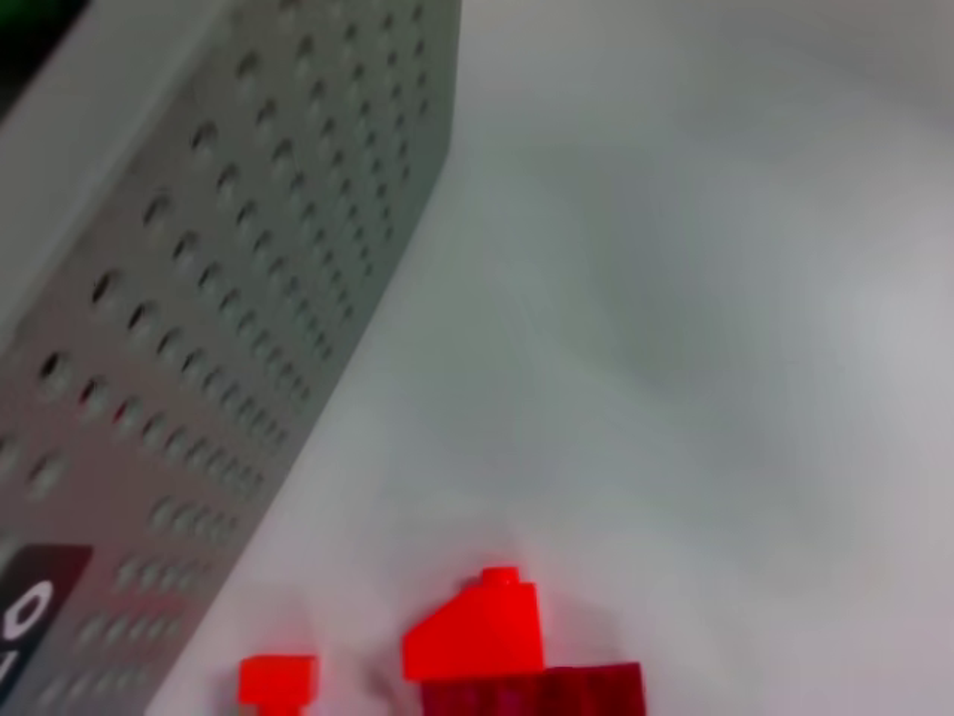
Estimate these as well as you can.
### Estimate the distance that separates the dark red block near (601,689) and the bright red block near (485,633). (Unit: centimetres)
2.8

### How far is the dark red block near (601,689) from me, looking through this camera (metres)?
0.202

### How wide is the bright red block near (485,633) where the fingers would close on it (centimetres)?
1.9

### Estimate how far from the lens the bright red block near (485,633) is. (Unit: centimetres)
20.2

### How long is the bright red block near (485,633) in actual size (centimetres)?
2.8

